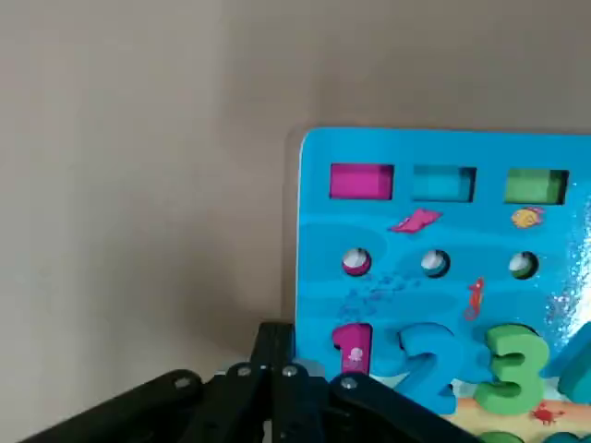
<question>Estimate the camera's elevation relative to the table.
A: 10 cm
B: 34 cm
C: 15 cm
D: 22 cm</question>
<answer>C</answer>
